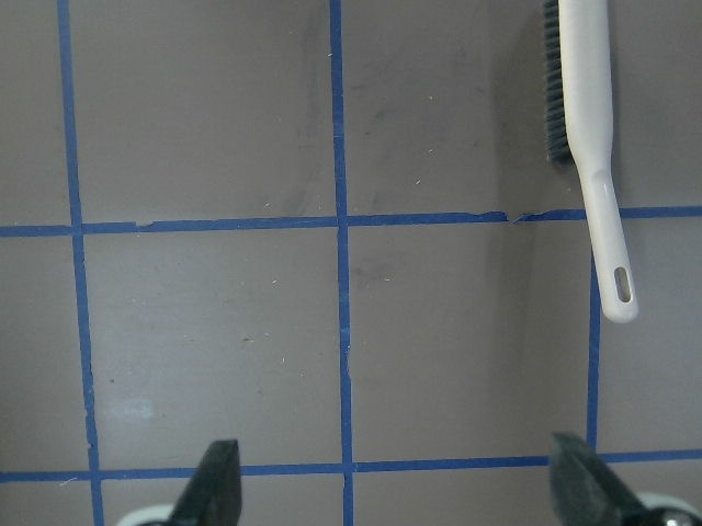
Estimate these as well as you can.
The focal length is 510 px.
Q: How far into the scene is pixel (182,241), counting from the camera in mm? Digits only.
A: 468
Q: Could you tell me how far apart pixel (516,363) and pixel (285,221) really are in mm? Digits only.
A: 255
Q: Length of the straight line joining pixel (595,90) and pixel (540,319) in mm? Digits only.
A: 205
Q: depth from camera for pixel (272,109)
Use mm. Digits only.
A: 457
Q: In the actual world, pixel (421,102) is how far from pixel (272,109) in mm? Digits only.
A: 134
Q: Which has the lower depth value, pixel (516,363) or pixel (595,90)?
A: pixel (595,90)
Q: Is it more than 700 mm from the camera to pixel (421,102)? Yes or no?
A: No.
